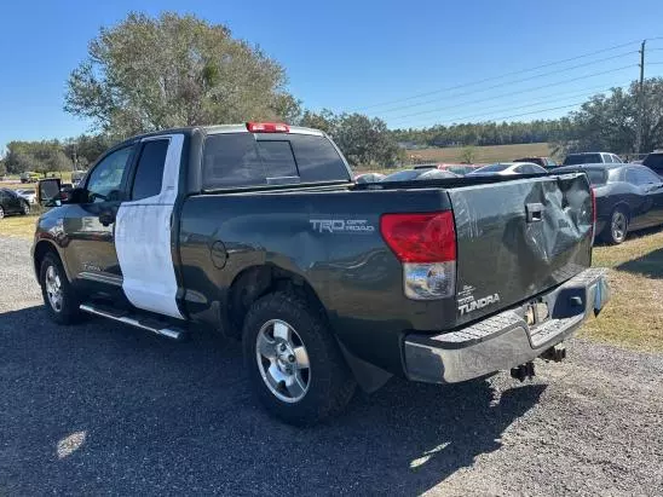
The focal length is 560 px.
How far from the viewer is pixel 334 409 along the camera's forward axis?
3.53 m

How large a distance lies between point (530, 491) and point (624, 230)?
9299 mm

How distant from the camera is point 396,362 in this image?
10.1ft

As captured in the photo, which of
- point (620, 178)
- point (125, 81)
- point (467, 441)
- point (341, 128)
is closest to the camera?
point (467, 441)

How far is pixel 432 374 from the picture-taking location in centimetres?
289

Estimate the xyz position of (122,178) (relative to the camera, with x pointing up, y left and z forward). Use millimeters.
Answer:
(662, 1970, 5230)

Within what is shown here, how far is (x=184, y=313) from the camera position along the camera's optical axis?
14.9 ft

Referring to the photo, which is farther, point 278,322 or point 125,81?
point 125,81

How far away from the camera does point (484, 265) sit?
313cm

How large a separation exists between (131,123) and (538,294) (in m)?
29.4

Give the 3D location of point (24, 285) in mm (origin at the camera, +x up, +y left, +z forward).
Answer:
(-624, 5103, 9212)

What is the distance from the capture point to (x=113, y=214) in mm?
5178

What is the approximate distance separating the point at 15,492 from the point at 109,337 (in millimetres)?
2958

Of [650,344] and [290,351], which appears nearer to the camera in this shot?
[290,351]

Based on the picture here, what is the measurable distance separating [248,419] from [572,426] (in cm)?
215

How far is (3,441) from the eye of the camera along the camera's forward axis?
148 inches

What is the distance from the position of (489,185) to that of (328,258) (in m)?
1.01

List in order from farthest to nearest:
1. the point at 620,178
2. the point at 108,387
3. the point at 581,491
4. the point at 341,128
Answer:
the point at 341,128 → the point at 620,178 → the point at 108,387 → the point at 581,491

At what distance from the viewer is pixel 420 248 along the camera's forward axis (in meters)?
2.88

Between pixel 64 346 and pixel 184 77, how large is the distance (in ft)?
91.0

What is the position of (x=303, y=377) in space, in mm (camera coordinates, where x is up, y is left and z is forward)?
(-861, 189, 3691)

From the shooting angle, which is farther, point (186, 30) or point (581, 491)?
point (186, 30)

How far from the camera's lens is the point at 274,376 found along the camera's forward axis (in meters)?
3.82
